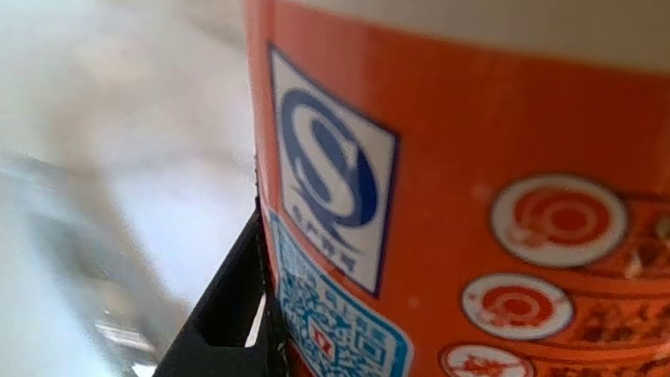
Of the spot at pixel (25, 200) and the spot at pixel (58, 346), nearest the camera position is the spot at pixel (25, 200).
The z-distance from the camera to the spot at pixel (223, 31) is forty centimetres.
The spot at pixel (172, 83) and the spot at pixel (58, 346) sit about twenty-three centimetres from each other.
From the lens, the spot at pixel (79, 317) is about forty-four centimetres away.
The depth of the spot at pixel (182, 125) is forty-one centimetres.
